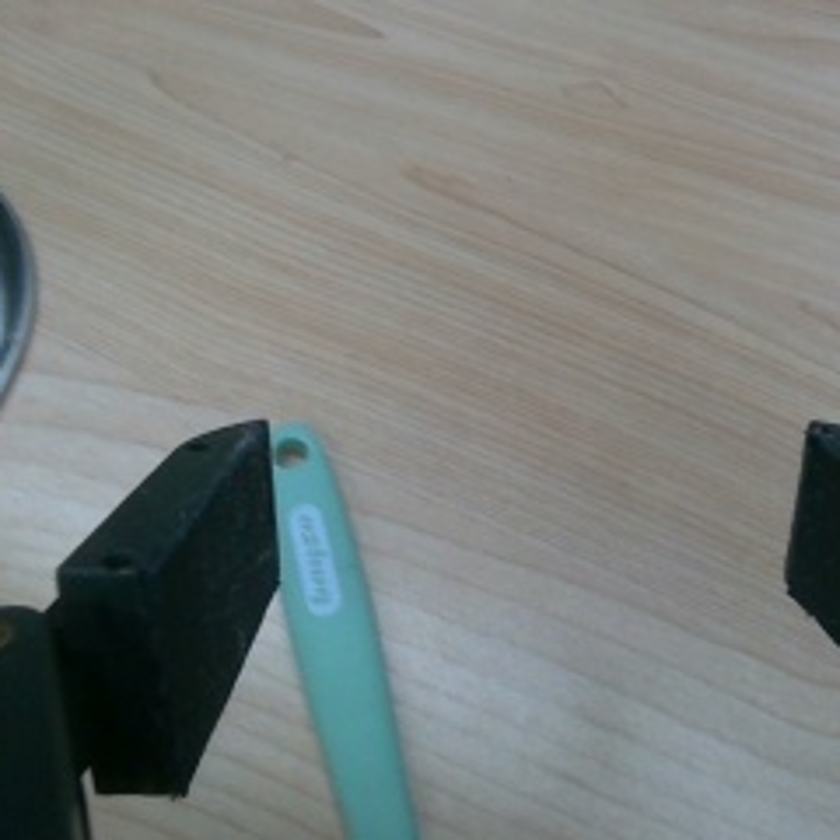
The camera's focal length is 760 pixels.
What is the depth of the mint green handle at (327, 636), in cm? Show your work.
True span ≈ 1.6 cm
Edges: (296, 643), (374, 626)
Apparent span = √((374 - 296)² + (643 - 626)²) = 80 px
Distance from the camera = focal length × true span / apparent span = 760 × 1.6 / 80 = 15.2 cm
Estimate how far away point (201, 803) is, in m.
0.143
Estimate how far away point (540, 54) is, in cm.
25.1
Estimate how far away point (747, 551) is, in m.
0.172
